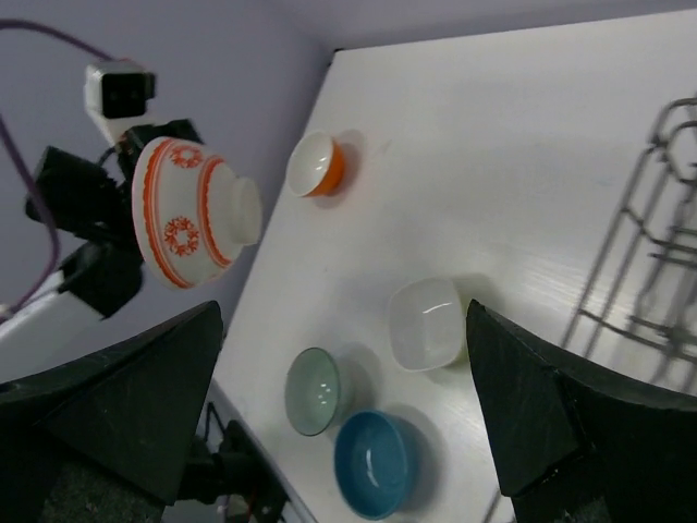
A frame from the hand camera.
The depth of the orange-white patterned bowl near column 197, row 213 is 28.2 cm.
With respect to the fingers, the orange-white patterned bowl near column 197, row 213 is located on the left.
